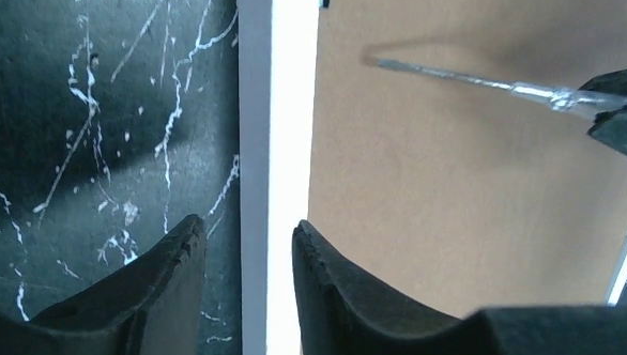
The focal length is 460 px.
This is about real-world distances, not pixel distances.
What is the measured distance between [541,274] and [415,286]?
0.422 feet

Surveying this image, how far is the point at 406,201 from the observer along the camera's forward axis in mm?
226

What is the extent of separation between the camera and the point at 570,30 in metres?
0.248

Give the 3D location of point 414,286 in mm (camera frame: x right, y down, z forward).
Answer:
(53, 58, 257)

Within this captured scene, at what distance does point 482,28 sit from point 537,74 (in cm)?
5.4

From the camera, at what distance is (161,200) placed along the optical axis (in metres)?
0.175

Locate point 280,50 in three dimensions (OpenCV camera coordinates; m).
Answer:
(-0.011, -0.042, 0.153)

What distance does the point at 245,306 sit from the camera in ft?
0.708

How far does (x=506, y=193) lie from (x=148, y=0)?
215 mm

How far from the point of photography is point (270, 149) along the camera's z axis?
0.166 meters

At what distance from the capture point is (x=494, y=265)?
0.973 ft

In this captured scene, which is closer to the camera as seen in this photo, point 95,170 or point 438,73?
point 95,170

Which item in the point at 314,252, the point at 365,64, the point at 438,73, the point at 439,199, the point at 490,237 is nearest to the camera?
the point at 314,252

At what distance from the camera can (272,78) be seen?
0.509 ft

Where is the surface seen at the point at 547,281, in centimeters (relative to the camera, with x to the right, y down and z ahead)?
(16.2, 7.3, 34.7)

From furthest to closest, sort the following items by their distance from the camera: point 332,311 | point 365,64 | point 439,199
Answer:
point 439,199 > point 365,64 > point 332,311

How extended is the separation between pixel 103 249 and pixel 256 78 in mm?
87

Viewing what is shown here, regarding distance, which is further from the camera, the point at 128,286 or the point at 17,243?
the point at 17,243

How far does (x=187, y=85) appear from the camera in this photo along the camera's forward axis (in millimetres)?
164

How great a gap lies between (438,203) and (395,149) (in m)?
0.049

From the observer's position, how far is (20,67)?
131 mm

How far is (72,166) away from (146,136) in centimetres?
2.8

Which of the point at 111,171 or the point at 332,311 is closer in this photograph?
the point at 332,311
